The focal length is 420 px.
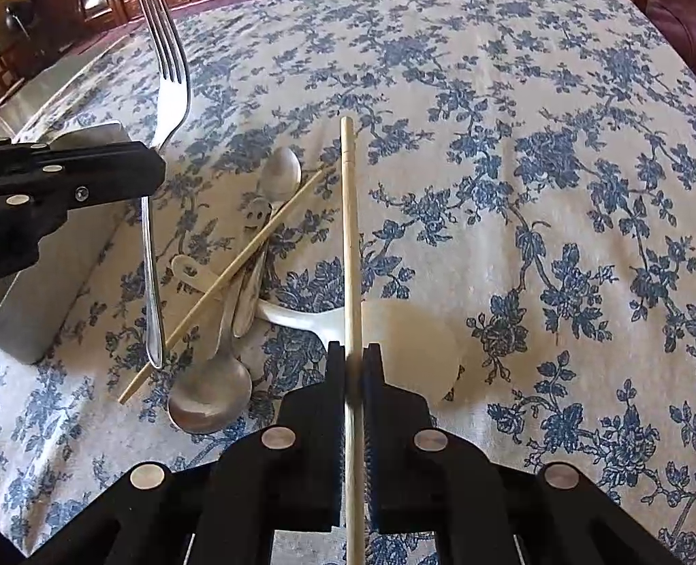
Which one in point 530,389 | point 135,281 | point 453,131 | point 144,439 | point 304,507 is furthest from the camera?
point 453,131

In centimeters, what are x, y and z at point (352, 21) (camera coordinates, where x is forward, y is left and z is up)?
(45.5, -0.5, 32.8)

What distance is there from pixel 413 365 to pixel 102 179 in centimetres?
15.1

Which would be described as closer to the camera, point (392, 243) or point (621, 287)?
point (621, 287)

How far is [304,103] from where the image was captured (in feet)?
1.149

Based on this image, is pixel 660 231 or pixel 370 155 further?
pixel 370 155

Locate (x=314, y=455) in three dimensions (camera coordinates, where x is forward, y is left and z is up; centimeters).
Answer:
(8.0, 0.7, -3.5)

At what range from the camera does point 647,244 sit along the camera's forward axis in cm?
20.2

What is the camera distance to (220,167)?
0.316 meters

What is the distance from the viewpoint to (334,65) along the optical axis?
386mm

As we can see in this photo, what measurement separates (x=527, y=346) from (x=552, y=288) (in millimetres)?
37

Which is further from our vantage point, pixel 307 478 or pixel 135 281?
pixel 135 281

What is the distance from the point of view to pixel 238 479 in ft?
0.227

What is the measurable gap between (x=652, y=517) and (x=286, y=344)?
0.201m

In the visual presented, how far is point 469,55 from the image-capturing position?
0.355 m

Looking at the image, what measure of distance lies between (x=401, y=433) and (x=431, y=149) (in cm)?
23.7

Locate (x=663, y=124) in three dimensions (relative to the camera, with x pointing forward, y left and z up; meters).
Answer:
(0.256, -0.262, 0.126)

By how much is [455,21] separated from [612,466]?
0.469m

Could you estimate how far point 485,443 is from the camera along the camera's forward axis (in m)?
0.167

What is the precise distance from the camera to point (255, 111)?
36.0 centimetres

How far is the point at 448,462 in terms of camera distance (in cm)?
7.4

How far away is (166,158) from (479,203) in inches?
10.82

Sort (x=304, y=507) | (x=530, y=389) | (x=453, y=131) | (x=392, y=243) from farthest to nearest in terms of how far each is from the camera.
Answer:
(x=453, y=131) > (x=392, y=243) > (x=530, y=389) > (x=304, y=507)
